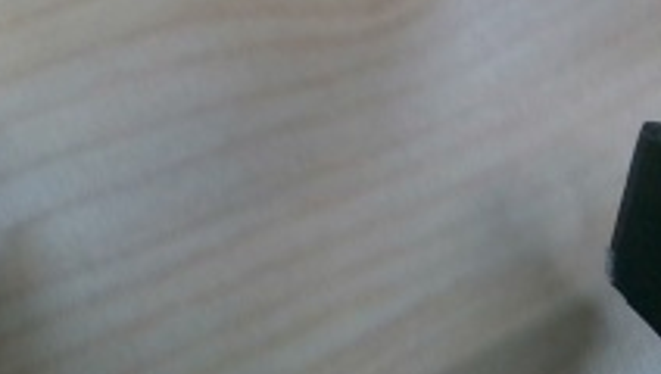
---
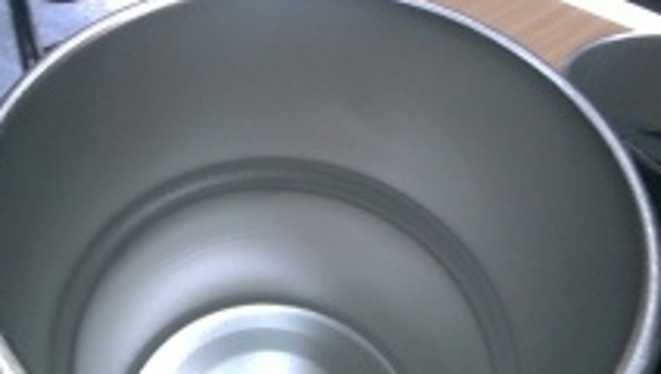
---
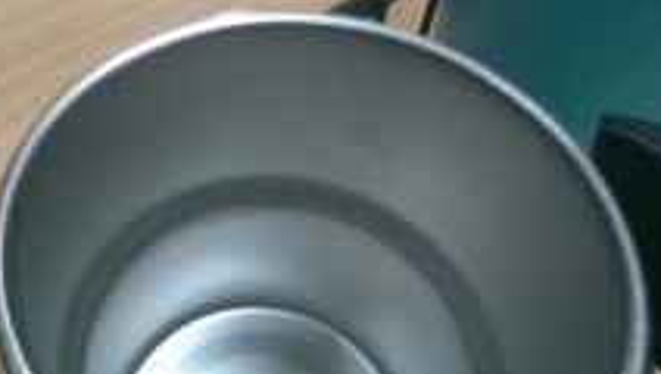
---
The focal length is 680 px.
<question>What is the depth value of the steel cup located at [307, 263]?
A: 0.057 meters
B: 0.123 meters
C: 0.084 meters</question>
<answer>B</answer>
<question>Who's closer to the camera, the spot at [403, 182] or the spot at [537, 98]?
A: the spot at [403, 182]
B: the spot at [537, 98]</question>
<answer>A</answer>
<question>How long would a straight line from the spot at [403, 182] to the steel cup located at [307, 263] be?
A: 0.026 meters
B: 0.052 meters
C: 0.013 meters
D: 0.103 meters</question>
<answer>A</answer>
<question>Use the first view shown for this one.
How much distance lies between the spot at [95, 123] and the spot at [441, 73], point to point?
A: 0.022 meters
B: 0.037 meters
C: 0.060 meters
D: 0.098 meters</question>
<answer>C</answer>
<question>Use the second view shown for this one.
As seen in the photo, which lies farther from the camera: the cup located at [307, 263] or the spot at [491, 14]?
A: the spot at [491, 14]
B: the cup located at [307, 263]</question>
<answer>A</answer>
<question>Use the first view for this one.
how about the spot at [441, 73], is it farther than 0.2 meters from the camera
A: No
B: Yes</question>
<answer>A</answer>
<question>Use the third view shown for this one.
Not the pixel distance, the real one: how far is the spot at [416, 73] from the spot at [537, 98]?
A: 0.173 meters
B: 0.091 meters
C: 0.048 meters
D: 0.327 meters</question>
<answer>C</answer>
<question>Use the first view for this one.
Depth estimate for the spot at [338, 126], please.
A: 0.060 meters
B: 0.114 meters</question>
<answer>B</answer>
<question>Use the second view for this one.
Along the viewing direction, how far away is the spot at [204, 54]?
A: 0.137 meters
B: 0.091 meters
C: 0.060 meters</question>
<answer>B</answer>
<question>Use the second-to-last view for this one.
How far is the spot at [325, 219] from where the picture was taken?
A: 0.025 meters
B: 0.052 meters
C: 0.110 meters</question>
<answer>C</answer>
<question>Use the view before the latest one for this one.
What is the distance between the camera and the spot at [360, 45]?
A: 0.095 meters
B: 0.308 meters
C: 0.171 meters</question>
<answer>A</answer>
